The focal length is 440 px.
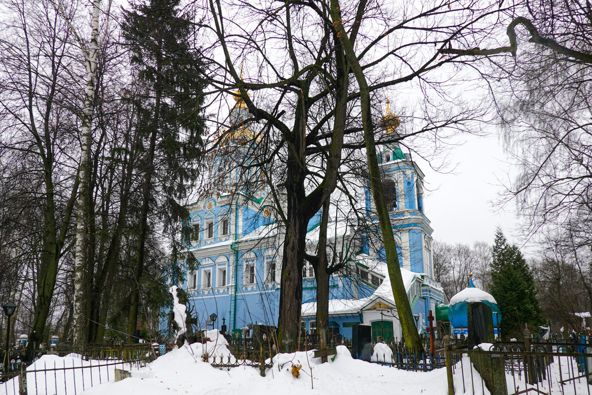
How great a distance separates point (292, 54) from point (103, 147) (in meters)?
8.54

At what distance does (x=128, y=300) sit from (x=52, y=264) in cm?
380

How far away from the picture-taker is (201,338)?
8734 mm

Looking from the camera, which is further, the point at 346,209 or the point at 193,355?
the point at 346,209

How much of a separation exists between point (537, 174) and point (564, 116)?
1.51 metres

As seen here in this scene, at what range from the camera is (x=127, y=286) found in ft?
59.1

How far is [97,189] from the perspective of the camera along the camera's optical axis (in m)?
16.6

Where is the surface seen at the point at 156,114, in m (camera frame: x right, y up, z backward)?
(-3.78, 2.24, -11.90)

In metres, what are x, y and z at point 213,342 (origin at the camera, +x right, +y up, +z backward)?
(-1.66, -2.94, -8.89)

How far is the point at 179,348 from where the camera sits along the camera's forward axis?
858 cm

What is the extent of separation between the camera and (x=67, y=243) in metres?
18.2

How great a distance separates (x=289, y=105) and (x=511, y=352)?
9922 millimetres

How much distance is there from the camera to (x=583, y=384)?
10.1 meters

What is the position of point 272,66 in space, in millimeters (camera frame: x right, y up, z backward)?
(-578, 3238, -10875)

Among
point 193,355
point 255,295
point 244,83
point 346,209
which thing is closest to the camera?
point 193,355

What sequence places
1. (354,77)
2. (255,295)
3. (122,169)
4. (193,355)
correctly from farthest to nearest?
(255,295) → (122,169) → (354,77) → (193,355)

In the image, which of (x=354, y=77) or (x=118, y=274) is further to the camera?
(x=118, y=274)

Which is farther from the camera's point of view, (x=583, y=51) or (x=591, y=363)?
(x=591, y=363)

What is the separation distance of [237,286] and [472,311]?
83.4ft

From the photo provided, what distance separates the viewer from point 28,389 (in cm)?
766

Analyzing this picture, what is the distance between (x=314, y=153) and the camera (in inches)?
515

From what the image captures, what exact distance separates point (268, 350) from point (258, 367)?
1578 mm

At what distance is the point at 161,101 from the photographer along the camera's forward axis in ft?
39.9
